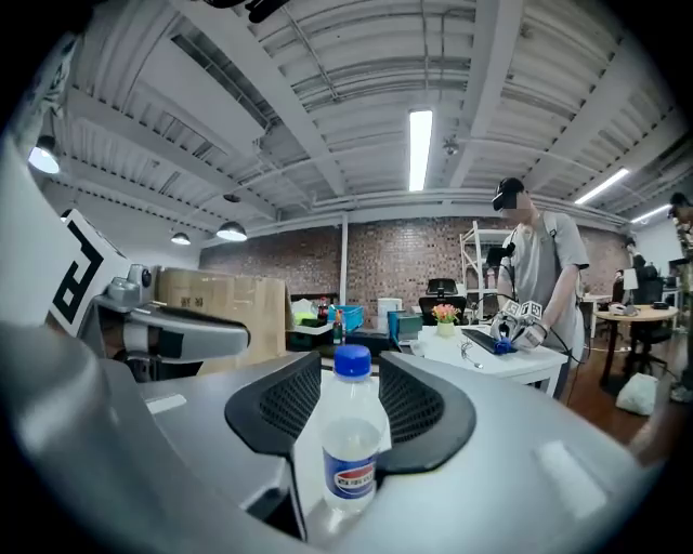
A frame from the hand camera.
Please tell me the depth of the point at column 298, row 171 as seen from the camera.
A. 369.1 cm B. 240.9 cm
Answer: B.
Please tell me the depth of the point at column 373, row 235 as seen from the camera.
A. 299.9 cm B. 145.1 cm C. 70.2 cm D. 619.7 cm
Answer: A.
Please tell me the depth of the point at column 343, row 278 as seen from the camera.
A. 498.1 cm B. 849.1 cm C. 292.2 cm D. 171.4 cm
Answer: C.
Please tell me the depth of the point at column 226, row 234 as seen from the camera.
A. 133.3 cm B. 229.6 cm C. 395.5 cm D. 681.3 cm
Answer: B.
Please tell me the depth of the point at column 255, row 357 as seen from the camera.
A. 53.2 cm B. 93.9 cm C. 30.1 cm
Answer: C.
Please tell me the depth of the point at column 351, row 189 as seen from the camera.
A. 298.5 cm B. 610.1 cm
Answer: A.
